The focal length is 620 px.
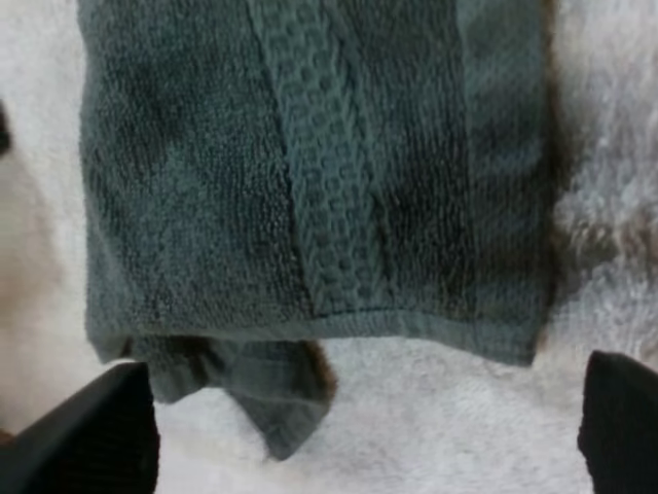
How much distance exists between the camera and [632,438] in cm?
8.5

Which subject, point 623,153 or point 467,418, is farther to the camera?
point 467,418

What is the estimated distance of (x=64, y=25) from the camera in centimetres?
26.7

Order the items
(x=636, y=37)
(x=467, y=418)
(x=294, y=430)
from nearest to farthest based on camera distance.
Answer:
(x=636, y=37) → (x=467, y=418) → (x=294, y=430)

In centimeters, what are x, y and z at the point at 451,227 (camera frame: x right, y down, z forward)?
(2.7, -0.6, 14.4)

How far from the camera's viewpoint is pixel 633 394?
0.278 ft

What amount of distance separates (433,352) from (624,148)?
0.266ft

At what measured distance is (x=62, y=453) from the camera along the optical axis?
2.85 inches

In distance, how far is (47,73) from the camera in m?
0.29

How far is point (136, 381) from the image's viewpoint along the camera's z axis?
93 millimetres

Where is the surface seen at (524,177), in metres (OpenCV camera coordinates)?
(0.042, -0.017, 0.139)

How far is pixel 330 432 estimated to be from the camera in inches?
9.19

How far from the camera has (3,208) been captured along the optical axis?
0.36m

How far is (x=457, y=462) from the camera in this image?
0.647 ft

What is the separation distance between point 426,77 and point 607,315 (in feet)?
0.23

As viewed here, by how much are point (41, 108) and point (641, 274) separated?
274 mm

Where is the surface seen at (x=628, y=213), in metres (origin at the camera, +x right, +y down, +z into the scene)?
(0.065, -0.009, 0.140)

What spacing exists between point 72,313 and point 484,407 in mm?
247

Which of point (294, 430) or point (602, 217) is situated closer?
point (602, 217)

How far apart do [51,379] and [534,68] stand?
0.36 metres

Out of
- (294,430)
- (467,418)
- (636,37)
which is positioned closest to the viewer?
(636,37)

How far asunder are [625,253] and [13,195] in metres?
0.32

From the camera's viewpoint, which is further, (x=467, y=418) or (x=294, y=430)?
(x=294, y=430)
